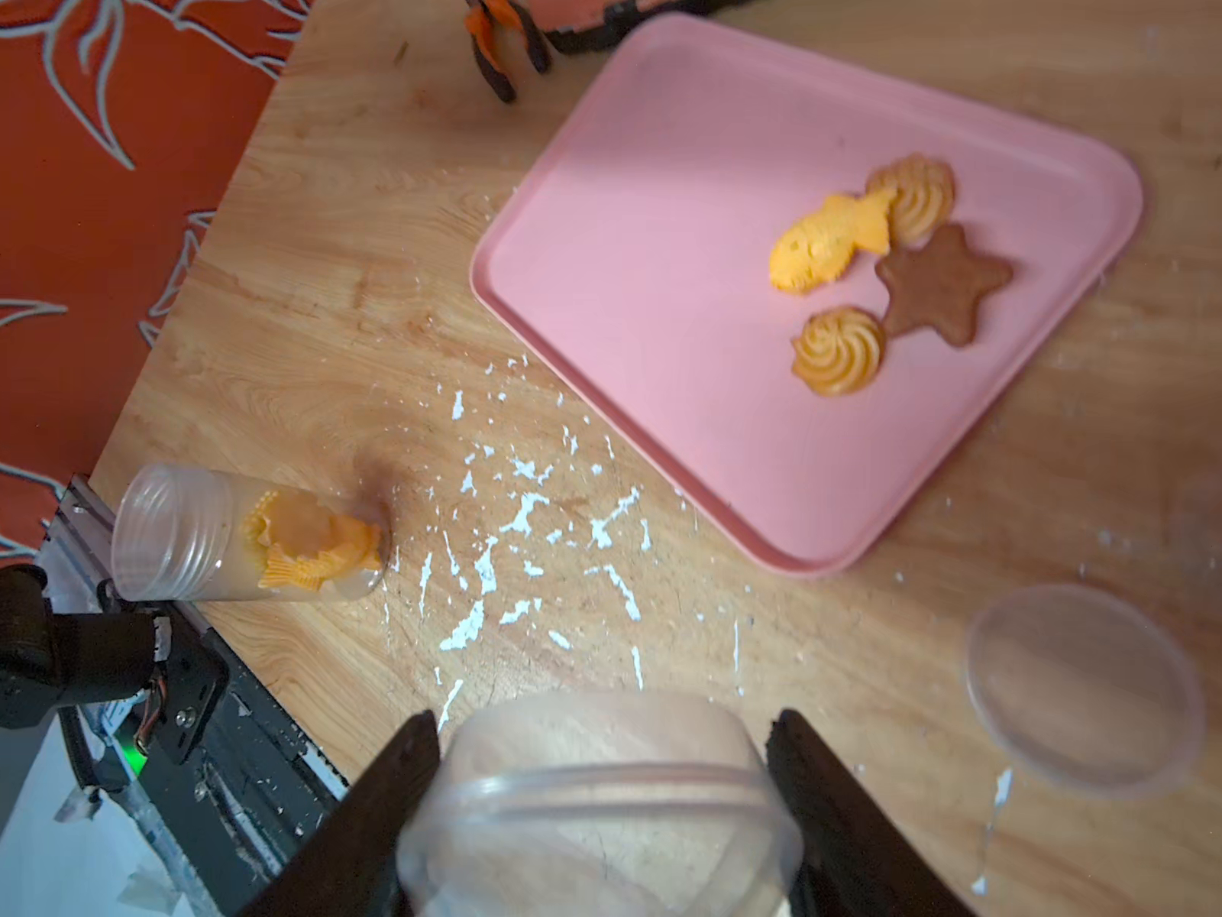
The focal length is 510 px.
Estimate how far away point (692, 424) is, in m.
0.274
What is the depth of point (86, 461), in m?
0.603
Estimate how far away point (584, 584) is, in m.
0.281
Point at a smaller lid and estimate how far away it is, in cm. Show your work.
Location: (1082, 685)
Endpoints: (1037, 770), (1134, 607)
Apparent size = sqrt((1134 - 1037)**2 + (770 - 607)**2) = 190 px
Actual size ~ 6.5 cm
Depth = focal length * actual size / apparent size = 510 * 6.5 / 190 = 17.4 cm
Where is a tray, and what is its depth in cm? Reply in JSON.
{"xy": [716, 131], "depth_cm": 31.3}
